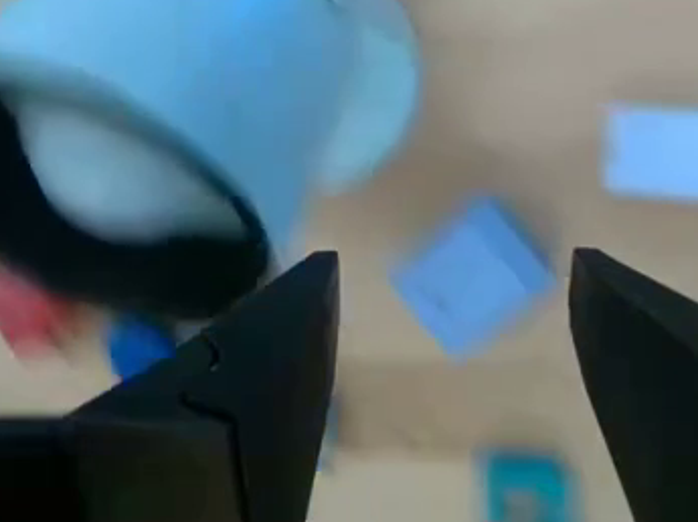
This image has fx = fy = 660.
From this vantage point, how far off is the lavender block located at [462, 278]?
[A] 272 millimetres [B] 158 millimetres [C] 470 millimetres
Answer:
A
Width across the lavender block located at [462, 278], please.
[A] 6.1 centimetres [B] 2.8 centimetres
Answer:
A
